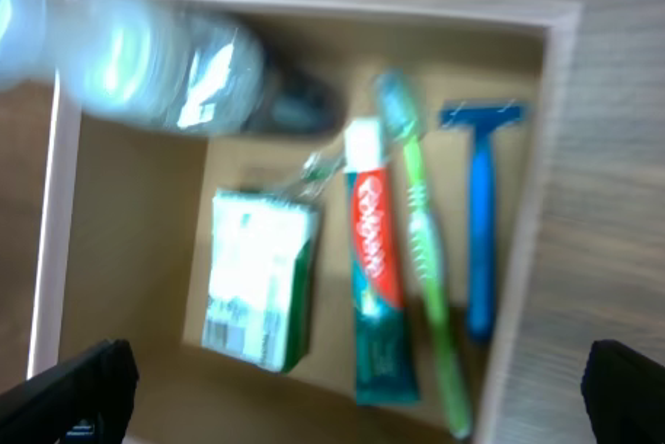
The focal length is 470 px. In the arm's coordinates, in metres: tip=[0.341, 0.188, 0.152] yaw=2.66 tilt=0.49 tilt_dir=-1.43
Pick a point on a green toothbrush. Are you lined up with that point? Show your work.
Green toothbrush: pixel (396, 102)
Where the gripper would land: (441, 252)
Offset right in the image ≈ -0.021 m
Offset up in the image ≈ 0.076 m
Image right, in the arm's axes = (cos(yaw), sin(yaw)) = (cos(2.66), sin(2.66)) = (-0.886, 0.463)
Image up, in the arm's axes = (-sin(yaw), cos(yaw)) = (-0.463, -0.886)
Move = offset right × image right + offset up × image up = -0.021 × (-0.886, 0.463) + 0.076 × (-0.463, -0.886) = (-0.017, -0.077) m
Target = tip + move = (0.341, 0.188) + (-0.017, -0.077) = (0.324, 0.111) m
Distance to move = √((-0.017)² + (-0.077)²) = 0.079 m
Lined up (within 0.02 m)? 0.079 ≥ 0.02, so no
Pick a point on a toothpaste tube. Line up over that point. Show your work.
Toothpaste tube: pixel (387, 386)
Where the gripper would land: (441, 252)
Offset right in the image ≈ -0.026 m
Offset up in the image ≈ -0.070 m
Image right, in the arm's axes = (cos(yaw), sin(yaw)) = (cos(2.66), sin(2.66)) = (-0.886, 0.463)
Image up, in the arm's axes = (-sin(yaw), cos(yaw)) = (-0.463, -0.886)
Move = offset right × image right + offset up × image up = -0.026 × (-0.886, 0.463) + (-0.070) × (-0.463, -0.886) = (0.055, 0.050) m
Target = tip + move = (0.341, 0.188) + (0.055, 0.050) = (0.396, 0.238) m
Distance to move = √(0.055² + 0.050²) = 0.074 m
Lined up to begin with (within 0.02 m)? 0.074 ≥ 0.02, so no
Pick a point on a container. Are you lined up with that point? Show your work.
Container: pixel (144, 168)
Where the gripper would land: (441, 252)
Offset right in the image ≈ -0.144 m
Offset up in the image ≈ 0.043 m
Image right, in the arm's axes = (cos(yaw), sin(yaw)) = (cos(2.66), sin(2.66)) = (-0.886, 0.463)
Image up, in the arm's axes = (-sin(yaw), cos(yaw)) = (-0.463, -0.886)
Move = offset right × image right + offset up × image up = -0.144 × (-0.886, 0.463) + 0.043 × (-0.463, -0.886) = (0.108, -0.105) m
Target = tip + move = (0.341, 0.188) + (0.108, -0.105) = (0.449, 0.083) m
Distance to move = √(0.108² + (-0.105)²) = 0.151 m
Lined up (within 0.02 m)? 0.151 ≥ 0.02, so no
